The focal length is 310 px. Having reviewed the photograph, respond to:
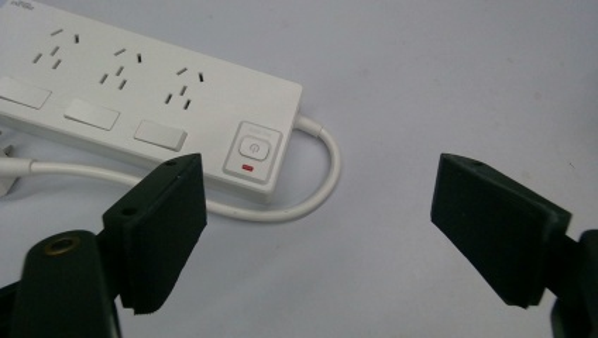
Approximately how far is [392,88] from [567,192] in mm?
168

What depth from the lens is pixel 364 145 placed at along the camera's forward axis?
0.235 m

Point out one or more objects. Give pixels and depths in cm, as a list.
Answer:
- power button [253,149]: 19.1 cm

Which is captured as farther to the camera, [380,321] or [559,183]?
[559,183]

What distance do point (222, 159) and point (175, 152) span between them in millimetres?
29

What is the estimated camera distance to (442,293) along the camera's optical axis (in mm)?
204

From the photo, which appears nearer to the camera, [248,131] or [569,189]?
[248,131]

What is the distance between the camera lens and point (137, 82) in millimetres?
200

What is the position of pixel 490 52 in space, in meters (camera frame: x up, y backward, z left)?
(0.114, -0.296, -0.186)

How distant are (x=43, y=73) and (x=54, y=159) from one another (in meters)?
0.055

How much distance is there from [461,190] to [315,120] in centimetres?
15.6

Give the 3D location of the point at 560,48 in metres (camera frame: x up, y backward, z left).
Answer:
(0.126, -0.316, -0.272)

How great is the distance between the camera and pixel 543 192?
9.73 inches

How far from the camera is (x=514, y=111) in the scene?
0.896 feet

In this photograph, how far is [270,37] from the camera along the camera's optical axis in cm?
25.9

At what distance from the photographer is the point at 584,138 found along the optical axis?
0.906 ft

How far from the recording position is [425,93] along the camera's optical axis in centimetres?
26.3

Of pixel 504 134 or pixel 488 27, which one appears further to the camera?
pixel 488 27
